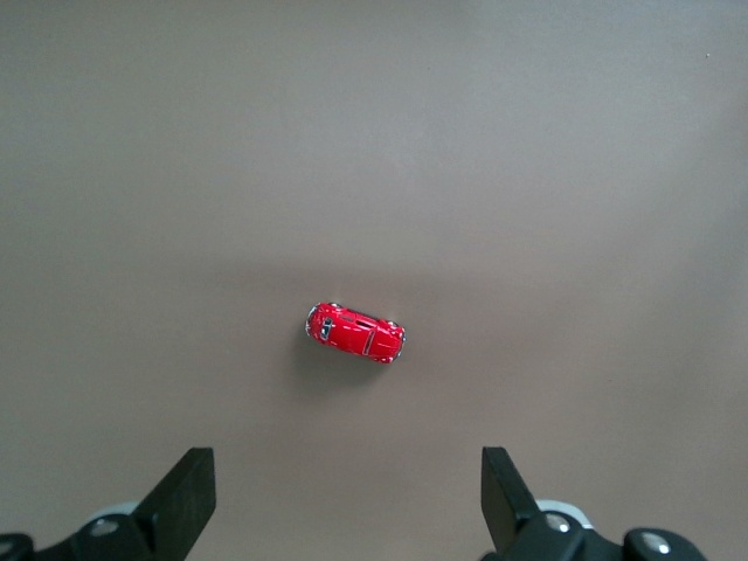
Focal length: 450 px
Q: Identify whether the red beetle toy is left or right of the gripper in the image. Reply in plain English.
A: To center on the red beetle toy, the arm must translate left.
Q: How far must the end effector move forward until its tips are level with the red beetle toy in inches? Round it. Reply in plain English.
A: Counting only the direction the gripper points, the red beetle toy is ahead of the jaw tips by 12 inches.
